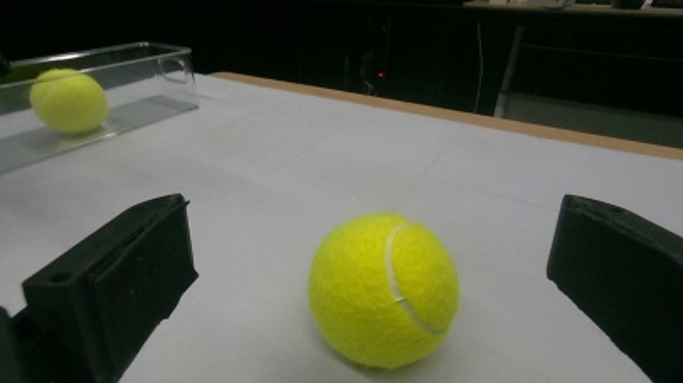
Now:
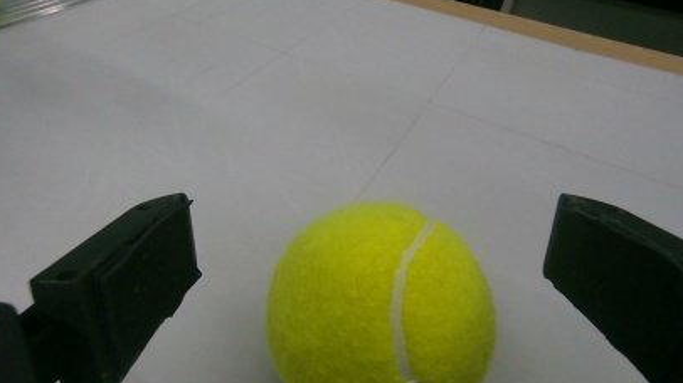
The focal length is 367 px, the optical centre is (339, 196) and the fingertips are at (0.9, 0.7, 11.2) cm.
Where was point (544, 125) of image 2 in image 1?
[513, 188]
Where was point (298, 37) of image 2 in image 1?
[320, 137]
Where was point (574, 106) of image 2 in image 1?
[538, 175]
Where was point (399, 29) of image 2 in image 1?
[397, 129]
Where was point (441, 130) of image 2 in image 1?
[432, 194]
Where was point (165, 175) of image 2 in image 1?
[223, 227]
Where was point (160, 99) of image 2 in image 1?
[218, 179]
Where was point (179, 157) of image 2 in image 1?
[233, 215]
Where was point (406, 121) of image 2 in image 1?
[404, 189]
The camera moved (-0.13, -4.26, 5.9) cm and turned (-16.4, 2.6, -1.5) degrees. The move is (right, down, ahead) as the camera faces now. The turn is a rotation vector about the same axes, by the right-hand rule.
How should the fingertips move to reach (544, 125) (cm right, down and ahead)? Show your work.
Match in image 1: (513, 188)
Lens distortion: small
Without the rotation = (513, 188) rotated by (16.4, -2.6, 1.5) degrees = (502, 85)
Disparity in x = 502 - 544 = -42 px
Pixels from centre = 502 - 339 = 163 px
Depth = (focal length · move right - pixels from centre · move ahead) / disparity = (367 · (-0.13) - 163 · 5.9) / (-42) = (-47.71 - 961.7) / (-42) = -1009.41 / (-42) = 24.0 cm
Right of the camera = (x - centre x) · depth / focal length = (544 - 339) · 24.0 / 367 = 13.4 cm
Down from the camera = (y - centre y) · depth / focal length = (125 - 196) · 24.0 / 367 = -4.6 cm
Offset = (right, down, depth) - fingertips = (13.4, -4.6, 24.0) - (0.9, 0.7, 11.2) = (12.5, -5.3, 12.8) cm
Between the fingers? no
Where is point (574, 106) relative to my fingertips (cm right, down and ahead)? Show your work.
Match in image 1: (538, 175)
Lens distortion: small
Without the rotation = (538, 175) rotated by (16.4, -2.6, 1.5) degrees = (529, 72)
Disparity in x = 529 - 574 = -45 px
Pixels from centre = 529 - 339 = 190 px
Depth = (focal length · move right - pixels from centre · move ahead) / disparity = (367 · (-0.13) - 190 · 5.9) / (-45) = (-47.71 - 1121) / (-45) = -1168.71 / (-45) = 26.0 cm
Right of the camera ≈ 16.8 cm
Down from the camera ≈ -6.4 cm
Offset = (right, down, depth) - fingertips = (16.8, -6.4, 26.0) - (0.9, 0.7, 11.2) = (15.9, -7.1, 14.8) cm
Between the fingers? no
